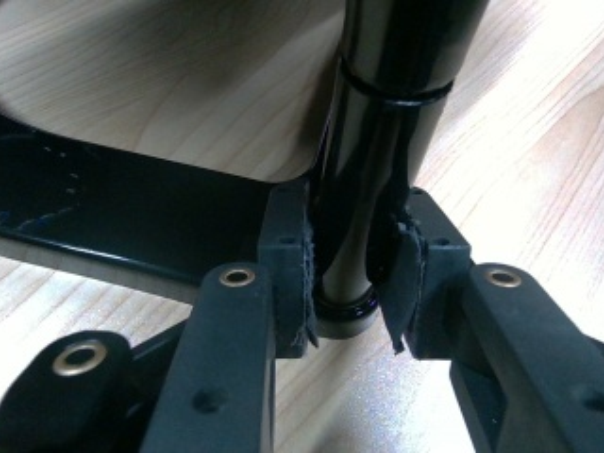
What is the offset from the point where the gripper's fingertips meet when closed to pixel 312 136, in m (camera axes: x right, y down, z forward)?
(-0.010, -0.036, 0.045)

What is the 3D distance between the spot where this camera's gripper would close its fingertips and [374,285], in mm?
17

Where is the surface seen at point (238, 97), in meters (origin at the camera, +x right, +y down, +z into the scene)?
(-0.025, -0.052, 0.167)

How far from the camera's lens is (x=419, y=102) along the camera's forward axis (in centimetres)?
6.5

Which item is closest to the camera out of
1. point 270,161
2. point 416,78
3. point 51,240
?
point 416,78

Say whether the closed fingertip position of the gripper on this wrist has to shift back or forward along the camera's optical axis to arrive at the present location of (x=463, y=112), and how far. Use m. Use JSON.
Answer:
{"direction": "forward", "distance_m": 0.056}

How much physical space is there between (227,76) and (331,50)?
50mm

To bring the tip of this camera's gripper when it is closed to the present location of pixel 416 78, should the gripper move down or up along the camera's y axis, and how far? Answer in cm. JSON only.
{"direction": "up", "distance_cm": 2.5}

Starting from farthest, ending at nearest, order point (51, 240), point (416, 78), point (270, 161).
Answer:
point (270, 161), point (51, 240), point (416, 78)

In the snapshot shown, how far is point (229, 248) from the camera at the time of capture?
4.07 inches

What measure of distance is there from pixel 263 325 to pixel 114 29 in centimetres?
18.1

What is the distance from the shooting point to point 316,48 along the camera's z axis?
7.38 inches

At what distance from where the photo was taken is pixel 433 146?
0.156 metres

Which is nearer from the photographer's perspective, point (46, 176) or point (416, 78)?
point (416, 78)

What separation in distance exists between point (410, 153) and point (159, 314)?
7.4cm

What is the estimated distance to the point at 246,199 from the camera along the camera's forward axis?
113mm

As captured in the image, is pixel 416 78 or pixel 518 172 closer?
pixel 416 78

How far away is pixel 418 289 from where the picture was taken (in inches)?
3.14

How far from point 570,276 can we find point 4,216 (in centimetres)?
16.3

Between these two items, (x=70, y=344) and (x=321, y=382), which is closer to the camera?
(x=70, y=344)

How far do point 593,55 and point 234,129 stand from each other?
180mm

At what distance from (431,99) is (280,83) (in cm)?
11.8

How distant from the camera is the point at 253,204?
0.112m

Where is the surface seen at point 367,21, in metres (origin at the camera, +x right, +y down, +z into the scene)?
(0.009, -0.030, 0.058)

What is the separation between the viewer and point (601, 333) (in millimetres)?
117

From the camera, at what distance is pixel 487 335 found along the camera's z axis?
0.064 meters

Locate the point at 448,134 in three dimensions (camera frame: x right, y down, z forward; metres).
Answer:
(0.058, -0.036, 0.160)
